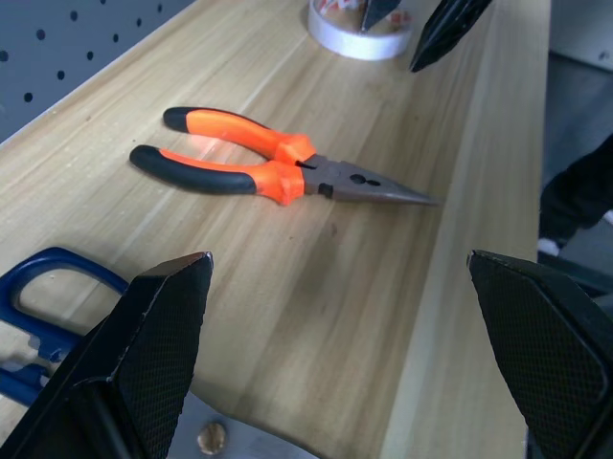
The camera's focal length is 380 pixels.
lens-to-pliers near <278, 173> distance (inches): 7.7
point <556, 391> distance from lens (inches): 2.6
straight-line distance the pliers near <278, 173> to point <332, 123> (inches): 2.6
point <230, 371> z-depth (inches): 6.0
